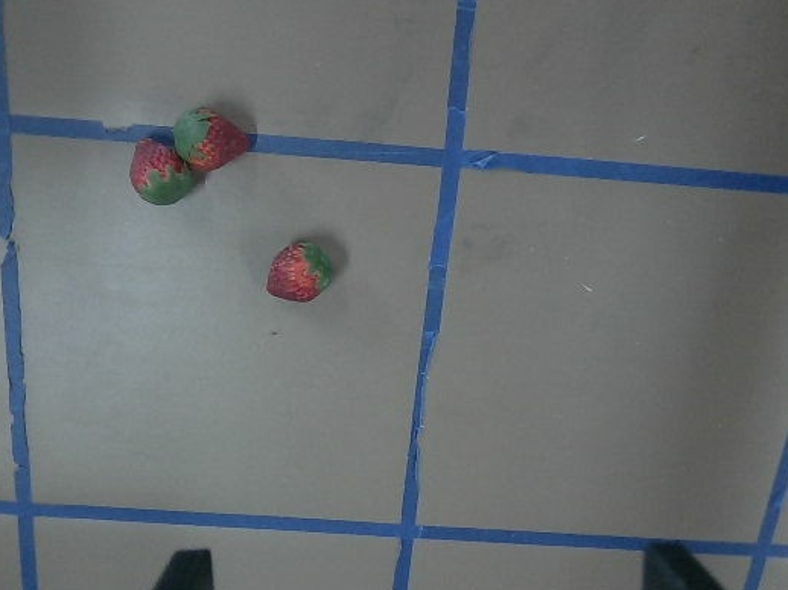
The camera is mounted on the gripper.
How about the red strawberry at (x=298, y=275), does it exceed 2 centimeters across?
Yep
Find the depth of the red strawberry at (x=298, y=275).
Approximately 37.5 centimeters.
